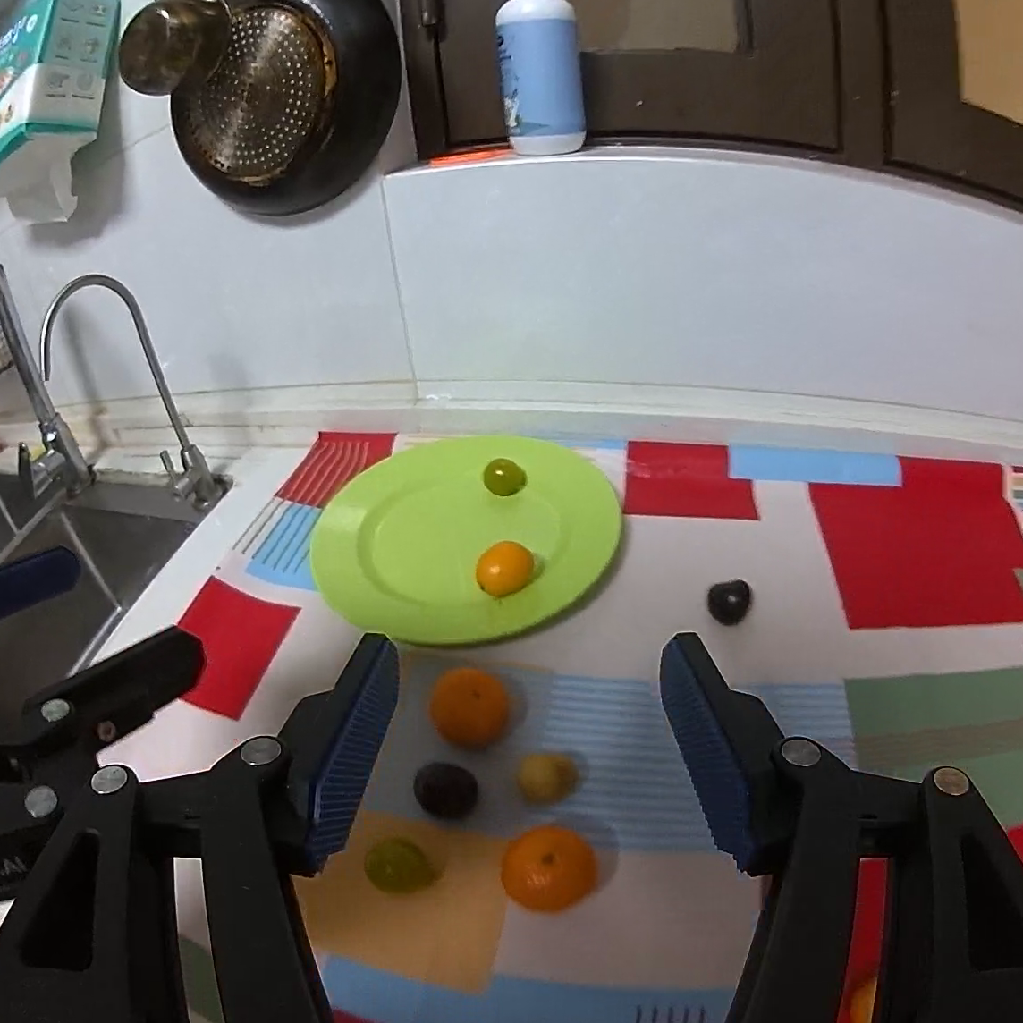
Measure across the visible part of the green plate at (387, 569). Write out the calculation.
Real size ~ 22.1 cm
Edges: (309, 553), (623, 529)
Apparent size = sqrt((623 - 309)**2 + (553 - 529)**2) = 315 px
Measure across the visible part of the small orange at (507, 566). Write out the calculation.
Real size ~ 3.7 cm
Edges: (483, 591), (526, 548)
Apparent size = sqrt((526 - 483)**2 + (591 - 548)**2) = 61 px
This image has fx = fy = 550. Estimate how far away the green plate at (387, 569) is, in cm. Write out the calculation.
Distance from the camera = focal length * real size / apparent size = 550 * 22.1 / 315 = 38.6 cm
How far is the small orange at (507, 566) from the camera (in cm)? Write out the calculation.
Distance from the camera = focal length * real size / apparent size = 550 * 3.7 / 61 = 33.4 cm
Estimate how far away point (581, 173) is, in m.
0.350
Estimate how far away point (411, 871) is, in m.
0.194
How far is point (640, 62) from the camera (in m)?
0.339
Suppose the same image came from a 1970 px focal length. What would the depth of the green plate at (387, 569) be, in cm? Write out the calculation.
Distance from the camera = focal length * real size / apparent size = 1970 * 22.1 / 315 = 138.2 cm
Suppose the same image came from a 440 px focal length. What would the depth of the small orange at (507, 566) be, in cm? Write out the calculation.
Distance from the camera = focal length * real size / apparent size = 440 * 3.7 / 61 = 26.7 cm
